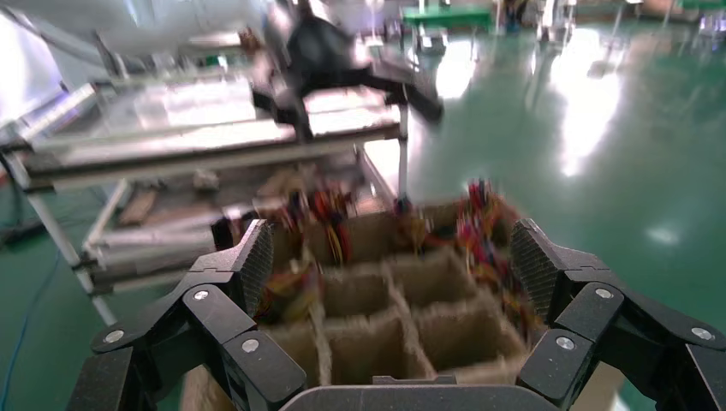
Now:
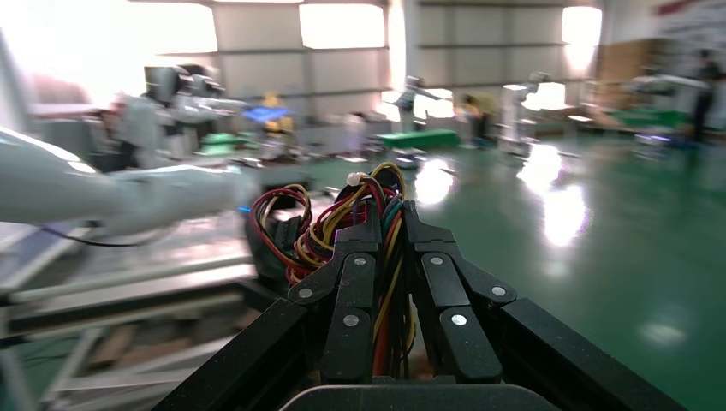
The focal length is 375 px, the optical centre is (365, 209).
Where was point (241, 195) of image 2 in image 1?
[261, 20]
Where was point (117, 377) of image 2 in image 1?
[143, 234]
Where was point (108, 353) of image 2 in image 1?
[134, 213]
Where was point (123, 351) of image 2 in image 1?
[148, 213]
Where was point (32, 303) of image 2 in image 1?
[50, 152]
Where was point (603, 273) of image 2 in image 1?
[625, 171]
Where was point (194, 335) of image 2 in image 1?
[214, 201]
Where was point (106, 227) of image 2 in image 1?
[110, 43]
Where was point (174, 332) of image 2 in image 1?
[193, 198]
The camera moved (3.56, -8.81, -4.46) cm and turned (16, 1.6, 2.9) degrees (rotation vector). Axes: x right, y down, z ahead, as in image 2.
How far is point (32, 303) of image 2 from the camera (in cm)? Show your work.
In image 1: (50, 152)
Lens distortion: small
Without the rotation = (50, 152) rotated by (-16, -1.6, -2.9) degrees = (31, 274)
Disparity in y = 274 - 303 = -29 px
Pixels from centre = 274 - 209 = 65 px
Depth = (focal length * move down - pixels from centre * move ahead) / disparity = (375 * (-8.81) - 65 * (-4.46)) / (-29) = (-3303.75 - (-289.9)) / (-29) = -3013.85 / (-29) = 103.9 cm
